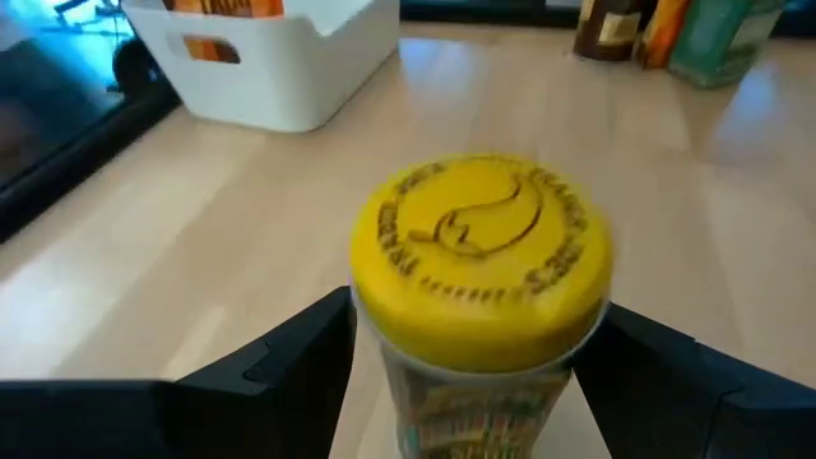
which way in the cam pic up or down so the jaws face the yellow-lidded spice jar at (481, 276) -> Up.
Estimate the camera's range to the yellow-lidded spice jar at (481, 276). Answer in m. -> 0.07 m.
